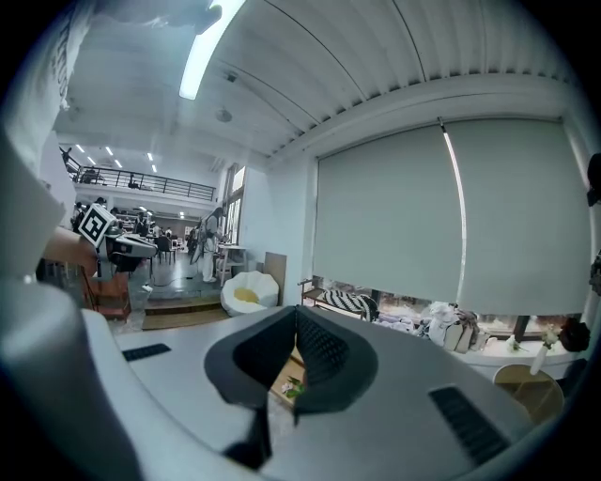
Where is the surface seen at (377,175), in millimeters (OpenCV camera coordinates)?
(911, -731, 1413)

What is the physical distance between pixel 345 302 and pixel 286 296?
1.217 m

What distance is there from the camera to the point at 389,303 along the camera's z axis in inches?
55.68

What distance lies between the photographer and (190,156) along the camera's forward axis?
4.840 metres

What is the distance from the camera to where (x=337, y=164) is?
1821mm

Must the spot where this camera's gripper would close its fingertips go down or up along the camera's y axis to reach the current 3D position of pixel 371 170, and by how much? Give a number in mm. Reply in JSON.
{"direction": "up", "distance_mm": 864}

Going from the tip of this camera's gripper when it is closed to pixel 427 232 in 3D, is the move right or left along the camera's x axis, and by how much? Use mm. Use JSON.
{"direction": "right", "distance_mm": 1209}

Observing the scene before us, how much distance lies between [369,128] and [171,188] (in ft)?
24.065

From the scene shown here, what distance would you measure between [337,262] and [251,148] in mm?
2473

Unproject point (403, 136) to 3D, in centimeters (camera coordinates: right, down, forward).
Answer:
(118.3, -115.4, 116.9)

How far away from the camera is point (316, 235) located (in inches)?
80.07

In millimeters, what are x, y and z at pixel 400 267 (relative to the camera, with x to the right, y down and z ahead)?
(1013, 276, 1213)

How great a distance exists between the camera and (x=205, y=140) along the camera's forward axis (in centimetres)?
181.0

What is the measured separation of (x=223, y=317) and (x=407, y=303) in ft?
7.635

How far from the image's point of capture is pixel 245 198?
352.5 cm

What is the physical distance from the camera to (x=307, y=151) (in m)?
1.997

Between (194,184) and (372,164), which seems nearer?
(372,164)

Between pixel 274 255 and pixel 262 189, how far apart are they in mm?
1469

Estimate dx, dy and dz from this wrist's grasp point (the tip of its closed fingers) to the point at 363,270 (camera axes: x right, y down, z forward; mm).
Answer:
(748, 293, 1388)

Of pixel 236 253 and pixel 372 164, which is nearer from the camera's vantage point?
pixel 372 164

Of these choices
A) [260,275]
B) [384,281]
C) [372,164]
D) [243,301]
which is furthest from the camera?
[260,275]

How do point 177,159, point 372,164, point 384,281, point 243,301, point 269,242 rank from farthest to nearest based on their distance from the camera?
point 177,159 → point 269,242 → point 243,301 → point 372,164 → point 384,281

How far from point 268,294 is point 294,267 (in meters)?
0.582

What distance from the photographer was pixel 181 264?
3.457 metres

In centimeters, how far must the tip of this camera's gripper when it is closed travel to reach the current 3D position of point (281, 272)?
219.2

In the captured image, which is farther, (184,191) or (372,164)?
(184,191)

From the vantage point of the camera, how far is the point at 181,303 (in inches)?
63.88
